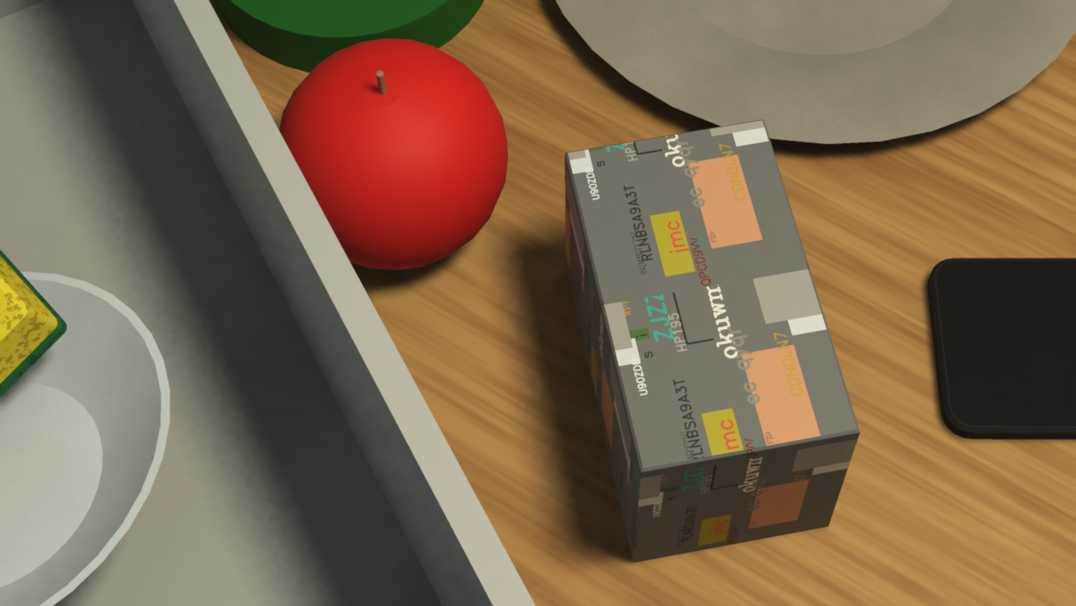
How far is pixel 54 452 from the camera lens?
1.912 feet

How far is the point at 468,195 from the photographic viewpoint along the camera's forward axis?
23.58 inches

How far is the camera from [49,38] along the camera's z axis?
2.280 feet

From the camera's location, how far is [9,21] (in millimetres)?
699

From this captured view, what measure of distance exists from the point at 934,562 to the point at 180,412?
0.26 meters

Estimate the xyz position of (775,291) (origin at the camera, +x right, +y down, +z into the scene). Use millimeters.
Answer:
(73, -4, 551)

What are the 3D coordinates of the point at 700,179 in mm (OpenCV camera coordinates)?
(52, -40, 572)

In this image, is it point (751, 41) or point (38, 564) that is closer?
point (38, 564)

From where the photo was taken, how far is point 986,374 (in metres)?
0.61

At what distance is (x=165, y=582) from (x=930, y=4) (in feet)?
1.19

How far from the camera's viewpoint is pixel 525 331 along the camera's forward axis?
0.63 metres

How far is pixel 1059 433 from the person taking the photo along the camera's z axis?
1.975 ft

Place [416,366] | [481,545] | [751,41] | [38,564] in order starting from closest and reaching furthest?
[481,545] → [38,564] → [416,366] → [751,41]

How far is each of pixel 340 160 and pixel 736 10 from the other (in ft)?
0.63

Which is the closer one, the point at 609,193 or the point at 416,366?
the point at 609,193

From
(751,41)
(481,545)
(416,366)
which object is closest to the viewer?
(481,545)

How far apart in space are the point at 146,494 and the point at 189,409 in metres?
0.08

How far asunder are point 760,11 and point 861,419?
0.577 ft

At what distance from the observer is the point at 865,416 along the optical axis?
61.3cm

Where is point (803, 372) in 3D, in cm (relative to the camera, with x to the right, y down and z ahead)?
(8.0, 2.1, 53.8)

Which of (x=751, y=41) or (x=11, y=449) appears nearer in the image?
(x=11, y=449)

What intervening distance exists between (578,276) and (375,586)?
12.4 cm

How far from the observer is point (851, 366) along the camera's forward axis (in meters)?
0.62
